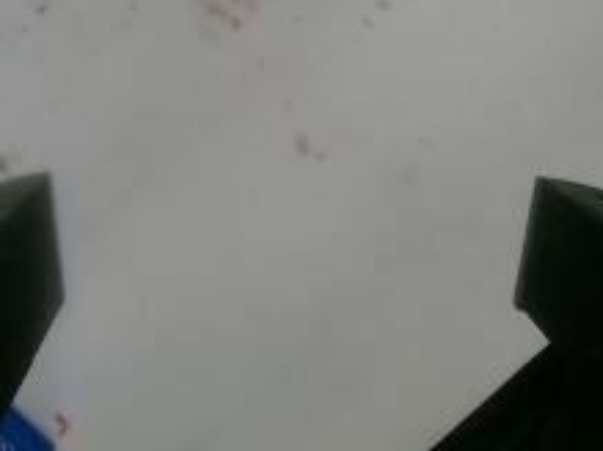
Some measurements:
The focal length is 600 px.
Prompt: Estimate the distance from the camera to the surface at <218, 59>. [inches] Leave out the unit.
Response: 10.7

Prompt: Report the depth value at the surface at <4, 441>. [inches] Leave out the unit.
Response: 10.6

Prompt: The surface at <359, 97> is how far from the camera, in inches? Leave out the unit.
Response: 11.2

Prompt: I need to know if the surface at <320, 37> is closer than 5 in to the camera. Yes or no?
Response: No.

Prompt: Tell me how far it is between the surface at <218, 59> and the surface at <364, 334>. [inches] Leave out the unit.
Response: 6.1

Prompt: If I'm looking through this camera, how far away is the surface at <408, 111>, in inches? Leave out the unit.
Response: 11.4

